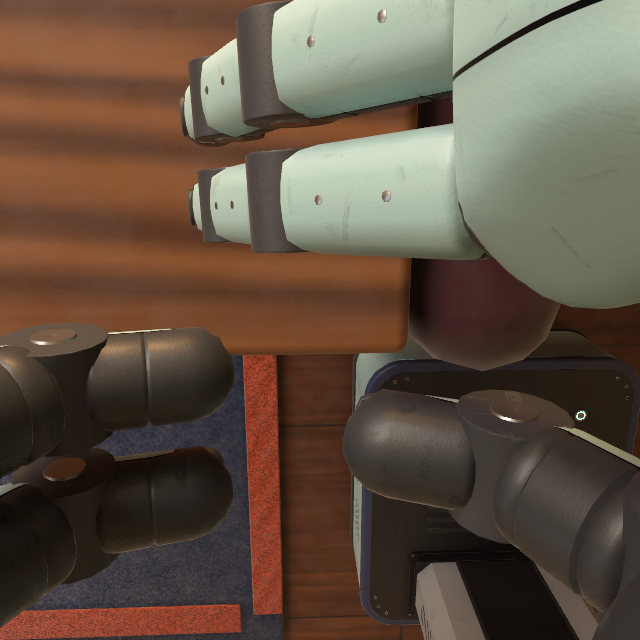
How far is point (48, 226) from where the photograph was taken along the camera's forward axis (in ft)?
1.14

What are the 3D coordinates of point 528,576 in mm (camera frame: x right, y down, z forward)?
(369, 454, 1018)

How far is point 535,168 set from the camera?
62 millimetres

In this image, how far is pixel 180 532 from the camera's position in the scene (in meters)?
0.13

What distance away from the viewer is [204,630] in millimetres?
1379

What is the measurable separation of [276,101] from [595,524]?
0.10m

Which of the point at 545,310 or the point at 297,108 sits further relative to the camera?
the point at 545,310

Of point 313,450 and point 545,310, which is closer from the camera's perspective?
point 545,310

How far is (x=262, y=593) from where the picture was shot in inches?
53.39

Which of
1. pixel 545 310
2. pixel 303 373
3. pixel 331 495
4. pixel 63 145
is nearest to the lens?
pixel 63 145

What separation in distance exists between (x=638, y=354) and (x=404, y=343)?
1.08m

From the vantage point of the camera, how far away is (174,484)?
12.7cm

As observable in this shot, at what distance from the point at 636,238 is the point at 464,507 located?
77 millimetres

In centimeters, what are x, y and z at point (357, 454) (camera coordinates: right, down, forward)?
(0.8, 2.9, 12.4)

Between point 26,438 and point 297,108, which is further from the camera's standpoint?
point 297,108

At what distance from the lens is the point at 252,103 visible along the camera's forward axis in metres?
0.13

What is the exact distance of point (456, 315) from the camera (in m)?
0.38

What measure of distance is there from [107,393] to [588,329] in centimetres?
128.1

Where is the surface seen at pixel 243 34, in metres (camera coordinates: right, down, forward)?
(-0.017, -0.064, 0.128)

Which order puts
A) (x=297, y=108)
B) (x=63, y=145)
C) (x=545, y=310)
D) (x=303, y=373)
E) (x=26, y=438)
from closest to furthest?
(x=26, y=438) → (x=297, y=108) → (x=63, y=145) → (x=545, y=310) → (x=303, y=373)

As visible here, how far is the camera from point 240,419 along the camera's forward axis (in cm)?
123.8

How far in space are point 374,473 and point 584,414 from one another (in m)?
0.99

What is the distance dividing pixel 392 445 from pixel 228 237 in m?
0.08
